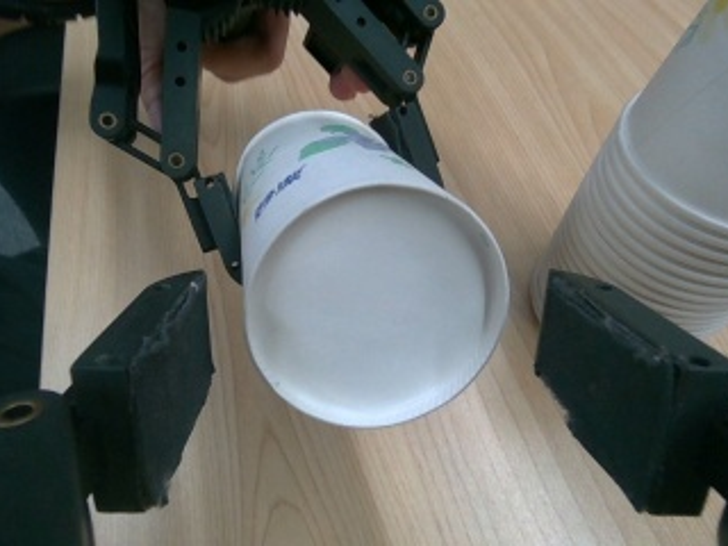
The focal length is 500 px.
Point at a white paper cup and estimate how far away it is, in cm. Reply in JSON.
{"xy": [374, 267], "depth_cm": 9.9}
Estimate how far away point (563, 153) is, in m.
0.287
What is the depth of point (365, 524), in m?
0.189
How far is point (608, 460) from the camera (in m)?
0.079
